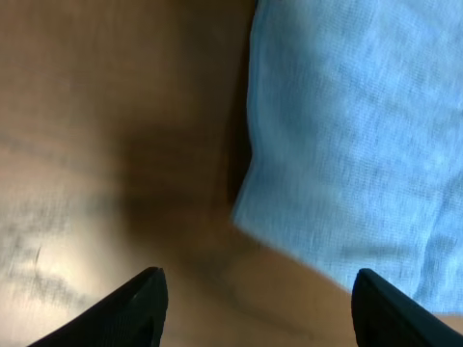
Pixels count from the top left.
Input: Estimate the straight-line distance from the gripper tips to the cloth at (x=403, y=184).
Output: The distance from the fingertips to the cloth at (x=403, y=184) is 13.6 centimetres.
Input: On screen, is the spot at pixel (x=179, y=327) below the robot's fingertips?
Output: Yes.
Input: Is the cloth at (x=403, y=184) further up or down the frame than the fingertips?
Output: The cloth at (x=403, y=184) is further up in the frame.
